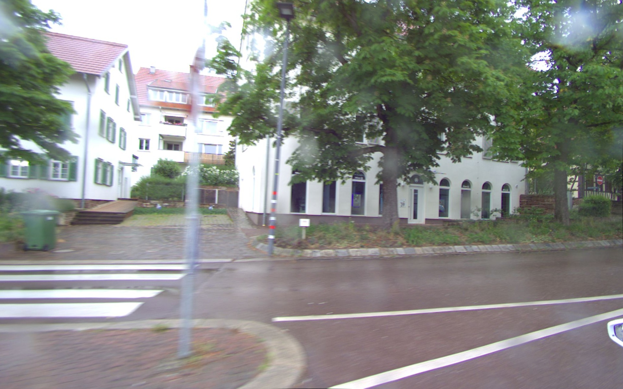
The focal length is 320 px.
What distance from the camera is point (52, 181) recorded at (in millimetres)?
16624

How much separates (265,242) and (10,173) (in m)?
15.9

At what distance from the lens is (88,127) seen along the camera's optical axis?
17118mm

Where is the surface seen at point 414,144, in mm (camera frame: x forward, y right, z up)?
(11173, 3515, 1776)

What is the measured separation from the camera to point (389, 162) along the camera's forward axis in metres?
11.3

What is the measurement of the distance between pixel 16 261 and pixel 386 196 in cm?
1040

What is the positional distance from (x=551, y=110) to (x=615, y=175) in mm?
24316

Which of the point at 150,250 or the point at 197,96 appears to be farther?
the point at 150,250

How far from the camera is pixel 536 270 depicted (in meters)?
6.58

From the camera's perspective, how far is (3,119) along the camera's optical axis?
10.7 metres

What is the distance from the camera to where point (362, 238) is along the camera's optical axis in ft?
31.1

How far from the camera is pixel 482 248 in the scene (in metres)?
9.58

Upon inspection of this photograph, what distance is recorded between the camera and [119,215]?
16.2m

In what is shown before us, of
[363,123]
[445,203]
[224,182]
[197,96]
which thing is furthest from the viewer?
[224,182]

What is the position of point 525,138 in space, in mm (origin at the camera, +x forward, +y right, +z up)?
(14902, 9864, 2630)

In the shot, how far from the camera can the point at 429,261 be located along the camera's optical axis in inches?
382

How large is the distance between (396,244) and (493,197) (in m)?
15.3

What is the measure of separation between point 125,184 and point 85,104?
25.7ft

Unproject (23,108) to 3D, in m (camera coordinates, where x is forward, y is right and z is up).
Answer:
(9.68, -8.78, 2.56)

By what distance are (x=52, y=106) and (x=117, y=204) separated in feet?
31.5

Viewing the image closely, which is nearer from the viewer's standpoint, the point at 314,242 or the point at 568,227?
the point at 314,242

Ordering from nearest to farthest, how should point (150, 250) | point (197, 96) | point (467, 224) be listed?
point (197, 96) < point (150, 250) < point (467, 224)

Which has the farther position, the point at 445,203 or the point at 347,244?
the point at 445,203
